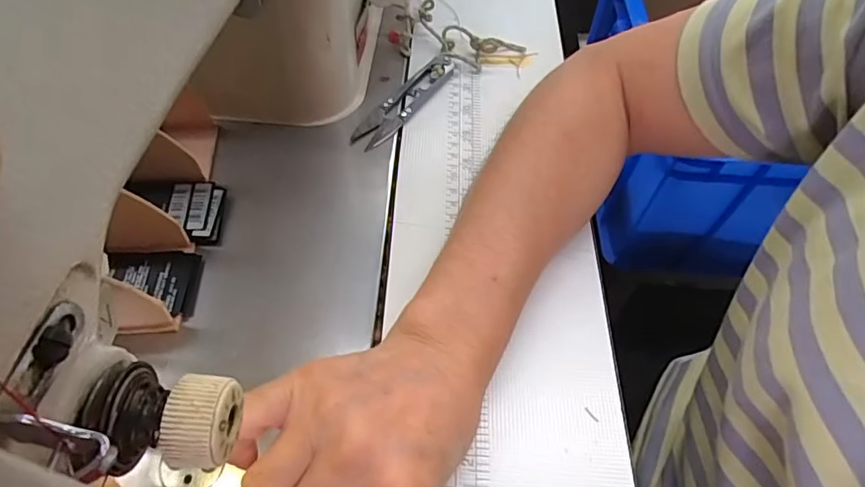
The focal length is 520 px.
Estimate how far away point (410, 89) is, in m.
0.36
